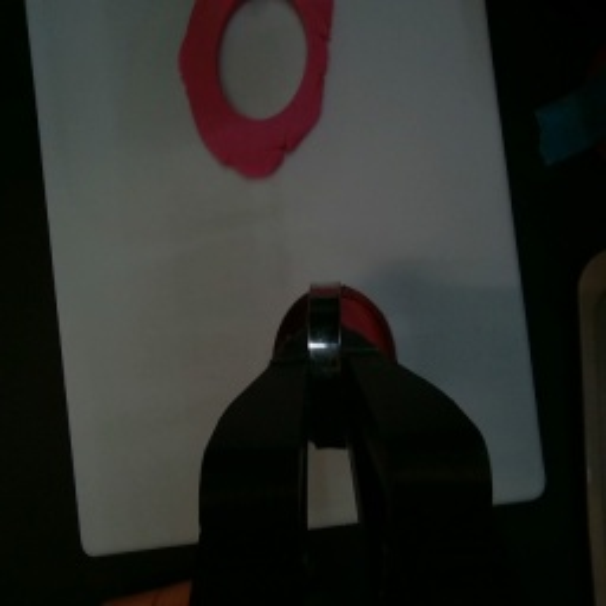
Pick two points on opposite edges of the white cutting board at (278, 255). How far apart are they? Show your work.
True span ≈ 25.9 cm
Edge pixels: (54, 278), (511, 232)
Span in the image = √((511 - 54)² + (278 - 232)²) = 459 px
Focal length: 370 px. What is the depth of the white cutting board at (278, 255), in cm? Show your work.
Depth = focal length · true span / span in the image = 370 · 25.9 / 459 = 20.9 cm
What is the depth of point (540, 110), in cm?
18.5
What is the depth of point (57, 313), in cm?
22.3
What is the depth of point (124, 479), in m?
0.21
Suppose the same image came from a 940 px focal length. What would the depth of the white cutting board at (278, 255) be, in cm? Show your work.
Depth = focal length · true span / span in the image = 940 · 25.9 / 459 = 53.0 cm
